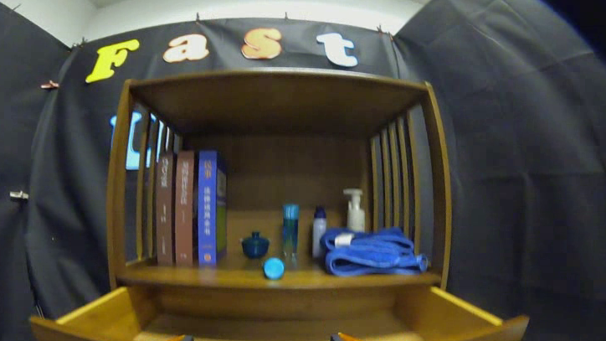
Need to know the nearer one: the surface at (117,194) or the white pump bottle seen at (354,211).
the surface at (117,194)

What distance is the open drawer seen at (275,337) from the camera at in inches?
about 14 in

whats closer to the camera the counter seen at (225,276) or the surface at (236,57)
the counter seen at (225,276)

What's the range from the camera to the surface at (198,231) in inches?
about 21 in

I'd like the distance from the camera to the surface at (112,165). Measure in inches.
about 14 in

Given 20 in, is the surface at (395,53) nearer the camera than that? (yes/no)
no

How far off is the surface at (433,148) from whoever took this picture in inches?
about 18 in

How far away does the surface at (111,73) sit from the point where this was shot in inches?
about 43 in

